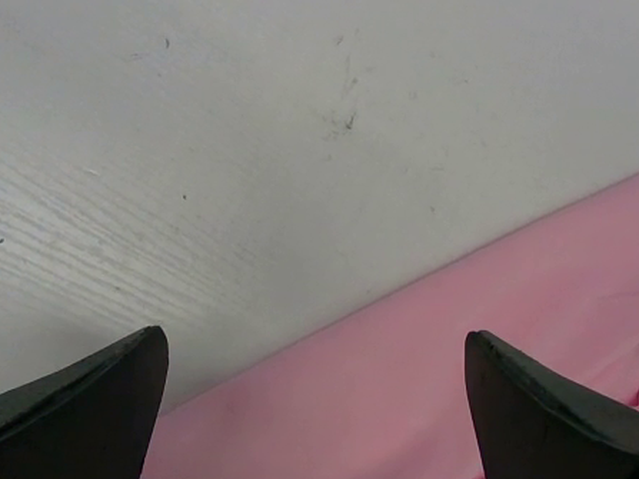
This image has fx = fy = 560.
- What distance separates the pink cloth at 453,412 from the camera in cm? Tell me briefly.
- It's roughly 31.1 cm from the lens.
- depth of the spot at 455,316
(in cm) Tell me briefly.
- Its depth is about 31.7 cm.
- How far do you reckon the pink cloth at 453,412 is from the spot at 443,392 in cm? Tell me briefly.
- The distance is about 1.4 cm.
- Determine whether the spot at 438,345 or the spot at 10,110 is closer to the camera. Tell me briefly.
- The spot at 10,110 is closer.
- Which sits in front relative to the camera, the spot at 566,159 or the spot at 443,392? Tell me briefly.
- Pretty sure it's the spot at 443,392.
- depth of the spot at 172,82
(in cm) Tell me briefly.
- Around 25.8 cm.
